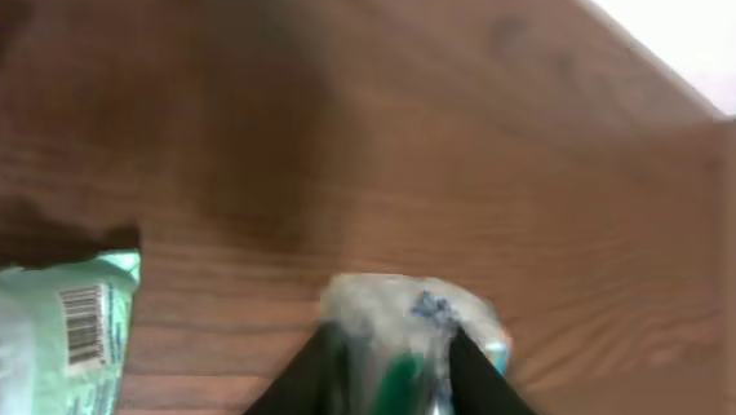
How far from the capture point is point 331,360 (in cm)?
8.1

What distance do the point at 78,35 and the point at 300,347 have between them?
162 millimetres

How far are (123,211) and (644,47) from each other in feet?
1.691

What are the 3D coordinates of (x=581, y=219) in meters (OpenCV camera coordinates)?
(0.194, 0.010, 0.373)

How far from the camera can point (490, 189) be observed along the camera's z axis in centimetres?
29.7

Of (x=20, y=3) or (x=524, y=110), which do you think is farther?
(x=524, y=110)

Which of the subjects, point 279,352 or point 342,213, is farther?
point 342,213

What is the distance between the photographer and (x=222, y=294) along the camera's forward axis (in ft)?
0.621

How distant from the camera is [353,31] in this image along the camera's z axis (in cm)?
23.2

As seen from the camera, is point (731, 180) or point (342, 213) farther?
point (731, 180)

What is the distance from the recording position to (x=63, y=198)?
0.157 m

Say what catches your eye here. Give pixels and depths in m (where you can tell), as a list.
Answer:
- barcode (83, 327): 0.137 m
- packet (408, 307)

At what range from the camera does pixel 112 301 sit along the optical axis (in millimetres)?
149

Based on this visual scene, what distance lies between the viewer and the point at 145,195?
0.172 metres

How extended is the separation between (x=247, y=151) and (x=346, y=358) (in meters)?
0.136

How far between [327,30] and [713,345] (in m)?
0.692

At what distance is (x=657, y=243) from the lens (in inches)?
18.65

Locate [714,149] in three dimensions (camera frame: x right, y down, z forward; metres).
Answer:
(0.532, -0.089, 0.613)
